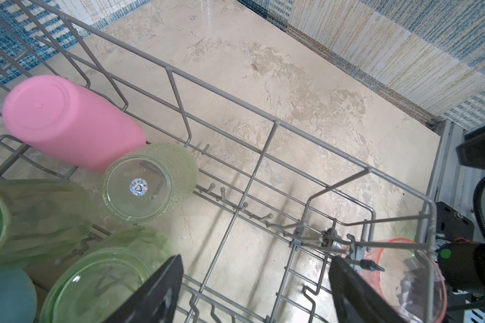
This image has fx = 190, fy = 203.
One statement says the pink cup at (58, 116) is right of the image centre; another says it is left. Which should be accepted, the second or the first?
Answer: the second
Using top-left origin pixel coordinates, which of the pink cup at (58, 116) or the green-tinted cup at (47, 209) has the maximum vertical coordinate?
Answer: the green-tinted cup
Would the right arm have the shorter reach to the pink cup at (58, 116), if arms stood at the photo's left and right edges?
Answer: no
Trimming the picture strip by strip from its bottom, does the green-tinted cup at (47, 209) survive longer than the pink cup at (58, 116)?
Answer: no
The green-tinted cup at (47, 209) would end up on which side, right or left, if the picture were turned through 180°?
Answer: right
